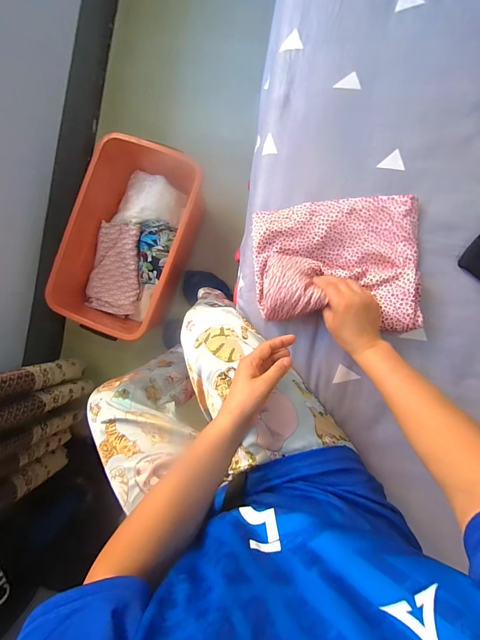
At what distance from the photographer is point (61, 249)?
835 millimetres

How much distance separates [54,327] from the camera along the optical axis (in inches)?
41.02

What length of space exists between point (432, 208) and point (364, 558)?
515 mm

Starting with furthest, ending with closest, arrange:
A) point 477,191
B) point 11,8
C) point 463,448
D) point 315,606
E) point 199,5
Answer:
1. point 199,5
2. point 11,8
3. point 477,191
4. point 463,448
5. point 315,606

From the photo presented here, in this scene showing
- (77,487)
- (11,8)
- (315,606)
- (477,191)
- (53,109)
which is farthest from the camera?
(77,487)

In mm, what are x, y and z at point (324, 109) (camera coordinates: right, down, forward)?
(147, -365, 529)

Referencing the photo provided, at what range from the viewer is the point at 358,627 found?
0.21m

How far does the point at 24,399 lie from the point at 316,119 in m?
0.83

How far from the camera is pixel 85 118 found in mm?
1019

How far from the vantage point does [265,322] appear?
54.7 cm

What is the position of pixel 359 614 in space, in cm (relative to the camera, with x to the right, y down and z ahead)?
(8.7, 21.4, 22.2)

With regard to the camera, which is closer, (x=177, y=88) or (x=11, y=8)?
(x=11, y=8)

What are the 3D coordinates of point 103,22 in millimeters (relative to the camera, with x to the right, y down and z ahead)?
(-464, -1012, 1042)

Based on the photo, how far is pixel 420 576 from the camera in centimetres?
22.7

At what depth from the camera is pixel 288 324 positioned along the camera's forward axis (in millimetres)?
546

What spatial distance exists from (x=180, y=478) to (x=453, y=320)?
1.601 ft

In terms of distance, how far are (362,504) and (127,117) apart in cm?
137.7

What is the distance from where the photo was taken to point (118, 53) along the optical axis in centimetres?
107.6

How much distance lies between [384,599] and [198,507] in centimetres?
20.7

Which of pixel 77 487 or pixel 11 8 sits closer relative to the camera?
pixel 11 8

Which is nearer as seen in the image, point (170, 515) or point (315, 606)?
point (315, 606)

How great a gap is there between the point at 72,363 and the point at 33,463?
0.28m

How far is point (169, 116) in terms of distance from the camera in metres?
1.23
